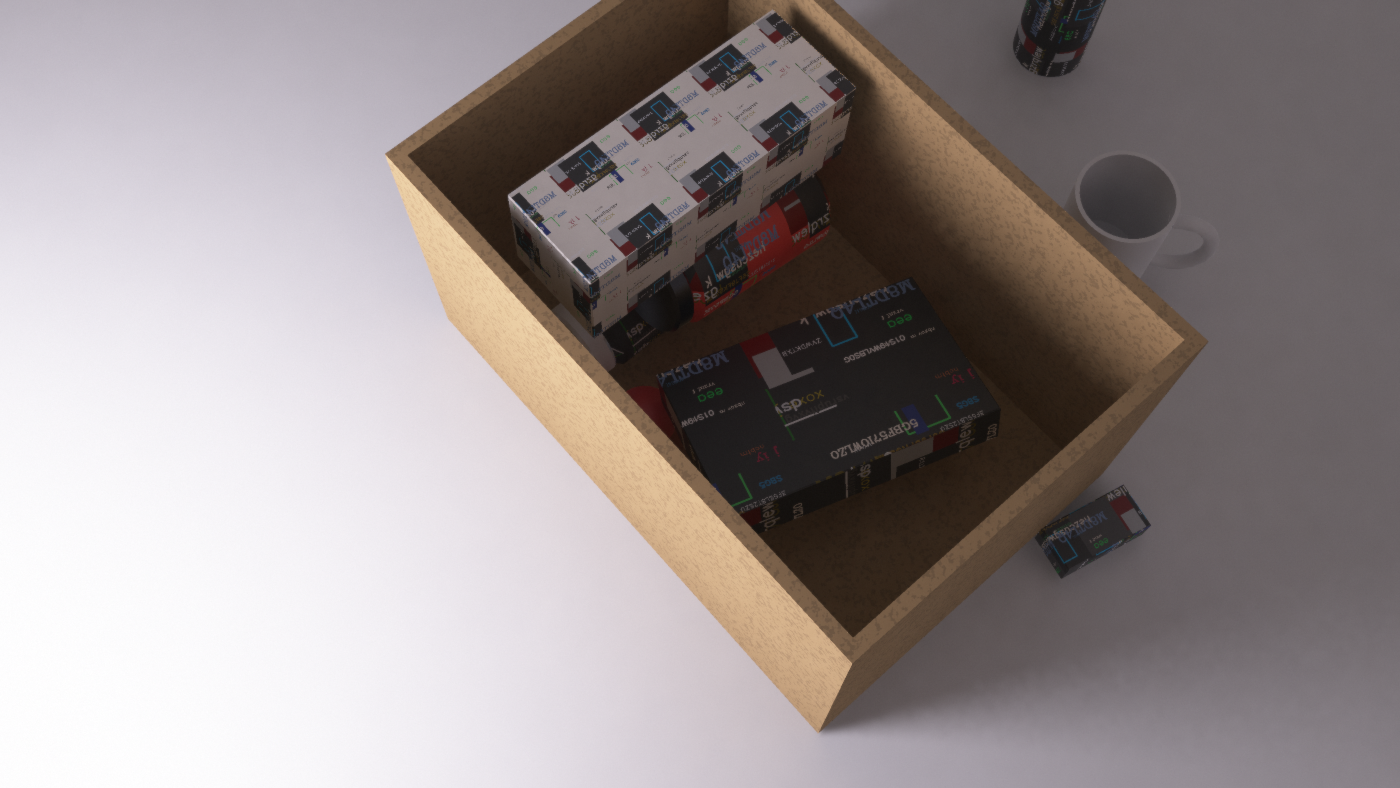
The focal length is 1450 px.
The spot at pixel (582, 313) closer than 0.37 metres to the lens?
Answer:
no
Give the range difference of the spot at pixel (1231, 107) relative to the spot at pixel (783, 193).
Answer:
The distance from the camera to the spot at pixel (1231, 107) minus the distance to the spot at pixel (783, 193) comes out to 0.187 metres.
distance from camera to the box at pixel (1092, 531)?
Answer:
The box at pixel (1092, 531) sits 0.937 metres from the camera.
Which object has the greater depth, the spot at pixel (922, 738) or the spot at pixel (283, 83)?
Answer:
Comparing the spot at pixel (922, 738) with the spot at pixel (283, 83), the object at greater depth is the spot at pixel (283, 83).
How far is the spot at pixel (504, 54) from where the picture was taken?
Answer:
The spot at pixel (504, 54) has a depth from the camera of 1.099 metres.
what's the real distance the spot at pixel (582, 313) to the box at pixel (1092, 531)
Answer:
A straight line from the spot at pixel (582, 313) to the box at pixel (1092, 531) would be 0.361 metres long.
Using depth, how far is the spot at pixel (922, 738) from the spot at pixel (783, 193)?
Answer:
The distance separating the spot at pixel (922, 738) and the spot at pixel (783, 193) is roughly 0.351 metres.
What distance is there between the spot at pixel (283, 83) and the spot at pixel (1231, 107)?
Answer:
Going straight from the spot at pixel (283, 83) to the spot at pixel (1231, 107) covers 0.708 metres.
